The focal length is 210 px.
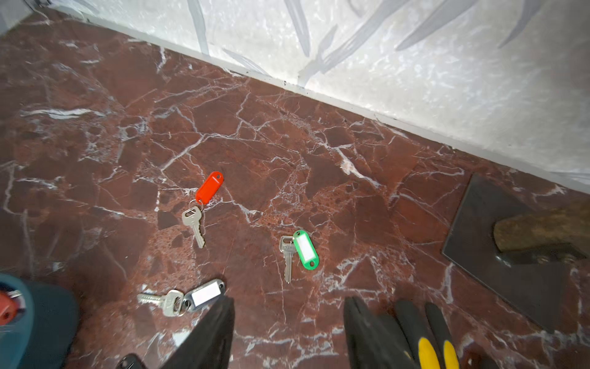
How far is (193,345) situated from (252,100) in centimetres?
35.0

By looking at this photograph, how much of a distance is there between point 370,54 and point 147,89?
0.371 m

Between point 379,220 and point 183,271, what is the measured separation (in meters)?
0.264

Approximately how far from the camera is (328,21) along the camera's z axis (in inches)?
11.82

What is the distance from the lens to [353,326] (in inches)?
3.37

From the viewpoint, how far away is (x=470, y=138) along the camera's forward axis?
364 mm

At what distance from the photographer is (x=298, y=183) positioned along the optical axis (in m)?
0.307

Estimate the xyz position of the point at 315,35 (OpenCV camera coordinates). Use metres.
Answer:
(0.043, -0.217, 0.320)

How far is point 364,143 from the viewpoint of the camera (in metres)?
0.339

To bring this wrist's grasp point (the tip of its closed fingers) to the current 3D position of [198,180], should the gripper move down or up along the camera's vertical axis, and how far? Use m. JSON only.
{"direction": "up", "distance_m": 0.059}

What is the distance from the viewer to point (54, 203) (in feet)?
0.903

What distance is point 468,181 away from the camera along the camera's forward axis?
0.324 m

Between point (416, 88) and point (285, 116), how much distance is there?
0.214m

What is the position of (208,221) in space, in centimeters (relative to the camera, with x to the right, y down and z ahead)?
(-10.7, 4.4, 27.8)

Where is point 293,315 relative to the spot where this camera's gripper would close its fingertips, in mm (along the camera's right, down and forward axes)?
(6, 91, 148)

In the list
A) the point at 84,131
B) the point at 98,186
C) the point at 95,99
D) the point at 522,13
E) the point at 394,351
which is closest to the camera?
the point at 394,351

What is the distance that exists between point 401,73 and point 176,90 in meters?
0.371

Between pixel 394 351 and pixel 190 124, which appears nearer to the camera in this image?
pixel 394 351

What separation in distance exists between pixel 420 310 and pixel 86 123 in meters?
0.535

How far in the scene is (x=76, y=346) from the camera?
22.1 centimetres

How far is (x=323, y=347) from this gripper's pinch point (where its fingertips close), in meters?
0.186

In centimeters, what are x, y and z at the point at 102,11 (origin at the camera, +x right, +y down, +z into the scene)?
(-38.2, -33.4, 42.5)

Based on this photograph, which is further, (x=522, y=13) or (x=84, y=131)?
(x=84, y=131)

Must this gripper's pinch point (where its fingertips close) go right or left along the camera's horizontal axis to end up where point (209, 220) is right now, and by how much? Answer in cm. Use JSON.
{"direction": "left", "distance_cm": 10.6}

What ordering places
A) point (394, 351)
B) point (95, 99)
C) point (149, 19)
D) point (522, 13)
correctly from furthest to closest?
point (149, 19) > point (95, 99) > point (522, 13) > point (394, 351)

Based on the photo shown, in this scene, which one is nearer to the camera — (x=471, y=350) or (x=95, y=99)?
(x=471, y=350)

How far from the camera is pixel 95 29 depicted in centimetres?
40.5
